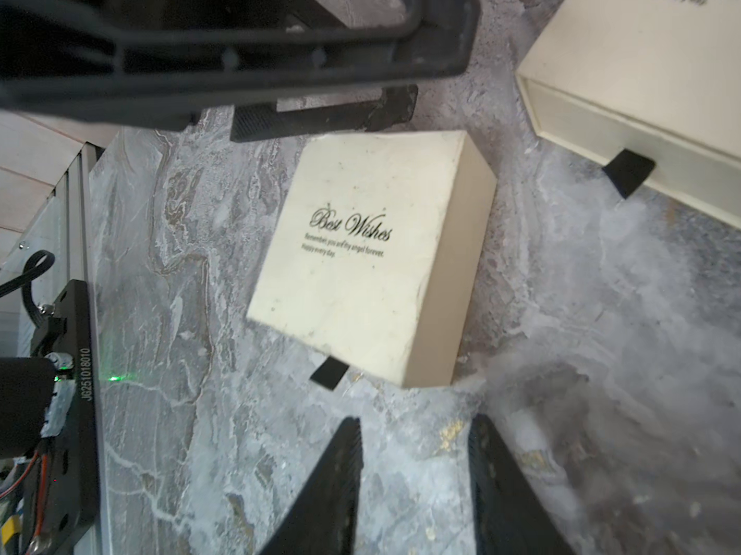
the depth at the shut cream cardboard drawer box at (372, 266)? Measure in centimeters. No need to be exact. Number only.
12
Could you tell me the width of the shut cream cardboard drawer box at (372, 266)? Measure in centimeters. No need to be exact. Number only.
8
